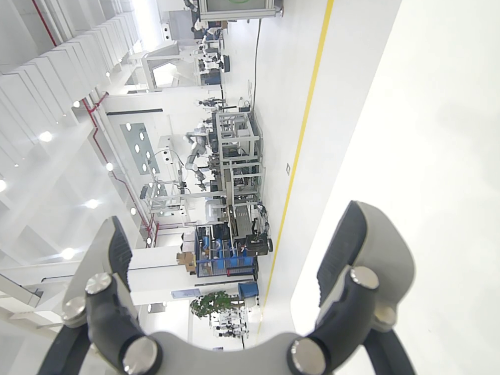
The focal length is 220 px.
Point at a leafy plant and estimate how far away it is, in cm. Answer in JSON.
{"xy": [217, 301], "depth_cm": 594.4}
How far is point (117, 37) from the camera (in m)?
4.629
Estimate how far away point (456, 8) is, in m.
0.200
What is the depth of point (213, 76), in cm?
552.3
